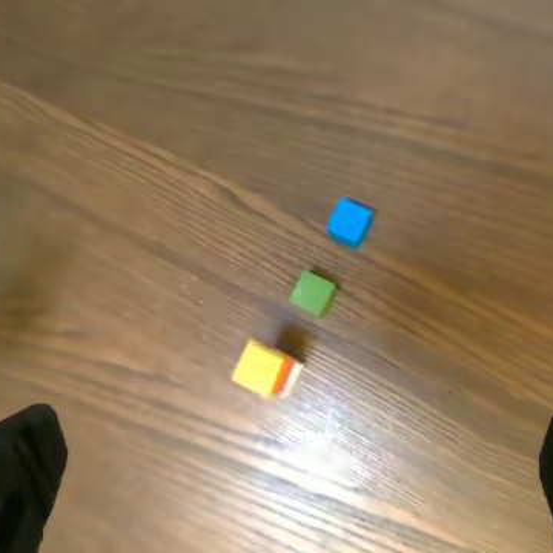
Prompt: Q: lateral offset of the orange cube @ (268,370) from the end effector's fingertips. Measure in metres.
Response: For the fingers to line up with the orange cube @ (268,370), the hand should shift 0.023 m left.

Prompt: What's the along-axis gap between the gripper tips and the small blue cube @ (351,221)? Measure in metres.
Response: The small blue cube @ (351,221) lies ahead of the gripper tips, along the gripper axis, by 0.275 m.

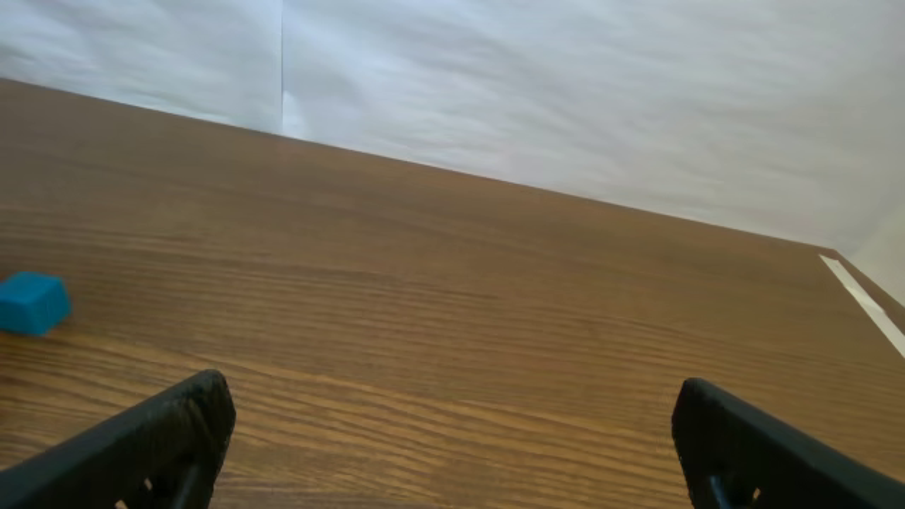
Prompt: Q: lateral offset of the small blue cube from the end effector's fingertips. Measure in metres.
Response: For the fingers to line up with the small blue cube, the hand should shift 0.256 m left.

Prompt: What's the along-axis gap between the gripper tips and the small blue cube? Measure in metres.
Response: The small blue cube lies ahead of the gripper tips, along the gripper axis, by 0.155 m.

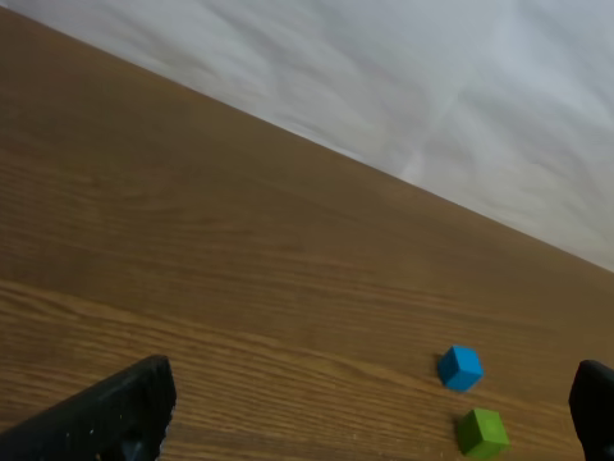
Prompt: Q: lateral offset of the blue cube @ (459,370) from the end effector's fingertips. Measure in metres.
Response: For the fingers to line up with the blue cube @ (459,370), the hand should shift 0.067 m right.

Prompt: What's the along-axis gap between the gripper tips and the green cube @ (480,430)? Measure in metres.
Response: The green cube @ (480,430) lies ahead of the gripper tips, along the gripper axis, by 0.147 m.

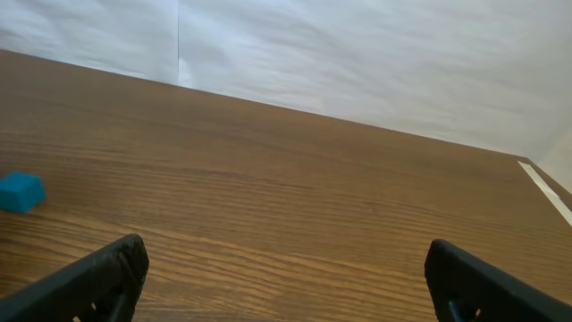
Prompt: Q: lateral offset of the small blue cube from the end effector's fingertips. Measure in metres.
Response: For the fingers to line up with the small blue cube, the hand should shift 0.256 m left.

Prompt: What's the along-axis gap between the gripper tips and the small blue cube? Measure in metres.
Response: The small blue cube lies ahead of the gripper tips, along the gripper axis, by 0.155 m.

